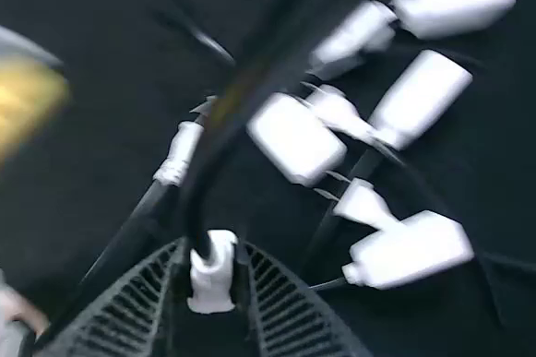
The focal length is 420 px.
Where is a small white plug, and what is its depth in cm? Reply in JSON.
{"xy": [211, 278], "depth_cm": 12.0}
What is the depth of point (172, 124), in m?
0.27
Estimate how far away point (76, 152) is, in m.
0.27
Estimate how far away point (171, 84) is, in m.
0.28
